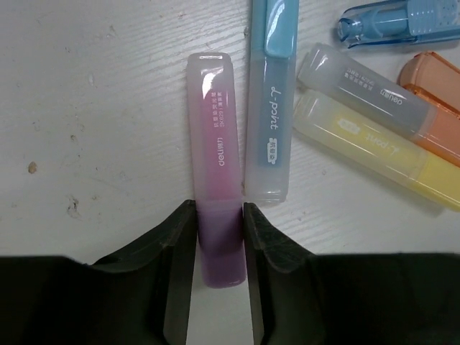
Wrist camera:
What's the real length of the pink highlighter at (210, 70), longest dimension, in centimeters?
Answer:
11.6 cm, roughly.
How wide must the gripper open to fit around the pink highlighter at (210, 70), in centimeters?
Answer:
Roughly 2.3 cm.
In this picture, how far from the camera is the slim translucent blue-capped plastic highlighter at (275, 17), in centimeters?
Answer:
About 13.7 cm from the camera.
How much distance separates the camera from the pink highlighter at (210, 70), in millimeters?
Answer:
Roughly 135 mm from the viewpoint.
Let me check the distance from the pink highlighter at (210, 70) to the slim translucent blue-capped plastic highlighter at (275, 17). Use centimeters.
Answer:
4.2 cm
